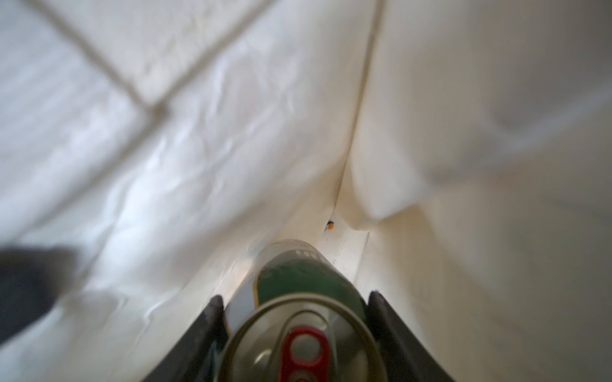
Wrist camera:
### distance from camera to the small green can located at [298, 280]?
7.7 cm

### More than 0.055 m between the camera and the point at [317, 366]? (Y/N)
Y

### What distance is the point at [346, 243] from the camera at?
26.4 cm

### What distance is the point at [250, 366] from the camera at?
6.8 cm

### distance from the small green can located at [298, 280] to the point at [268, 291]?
1.1 cm

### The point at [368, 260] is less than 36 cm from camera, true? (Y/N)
Y

